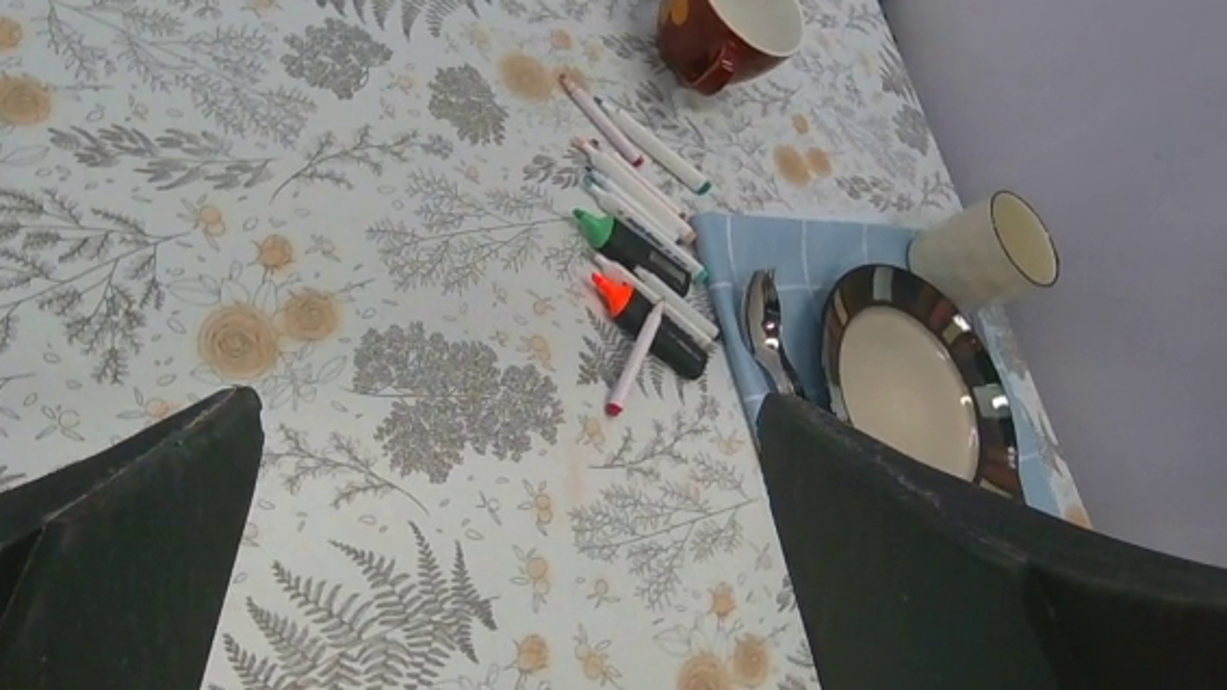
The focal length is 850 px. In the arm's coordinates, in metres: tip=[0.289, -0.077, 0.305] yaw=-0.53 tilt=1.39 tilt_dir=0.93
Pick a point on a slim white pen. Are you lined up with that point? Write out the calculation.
Slim white pen: at (623, 387)
Where the gripper would land if lowered straight down: (181, 608)
Offset right in the picture ≈ 0.235 m
Offset up in the picture ≈ 0.146 m
Picture right, in the arm's axes = (cos(yaw), sin(yaw)) = (cos(-0.53), sin(-0.53)) = (0.863, -0.506)
Picture up, in the arm's axes = (-sin(yaw), cos(yaw)) = (0.506, 0.863)
Move = offset right × picture right + offset up × picture up = 0.235 × (0.863, -0.506) + 0.146 × (0.506, 0.863) = (0.277, 0.007) m
Goal = tip + move = (0.289, -0.077) + (0.277, 0.007) = (0.566, -0.070) m
Distance to move = √(0.277² + 0.007²) = 0.277 m
Lined up (within 0.02 m)? 0.277 ≥ 0.02, so no
